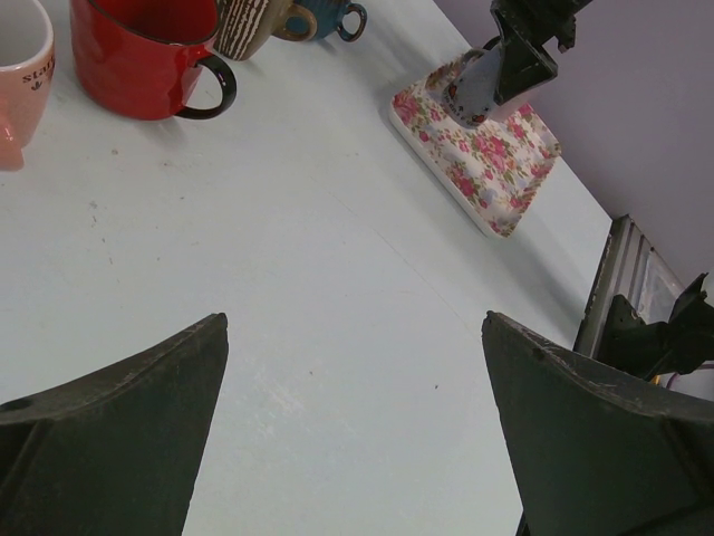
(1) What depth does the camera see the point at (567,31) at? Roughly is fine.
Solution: 45 centimeters
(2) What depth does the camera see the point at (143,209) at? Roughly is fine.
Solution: 31 centimeters
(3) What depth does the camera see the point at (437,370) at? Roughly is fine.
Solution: 40 centimeters
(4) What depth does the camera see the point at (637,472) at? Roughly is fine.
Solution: 7 centimeters
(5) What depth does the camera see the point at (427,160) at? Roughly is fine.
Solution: 50 centimeters
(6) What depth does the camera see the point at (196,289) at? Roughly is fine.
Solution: 31 centimeters
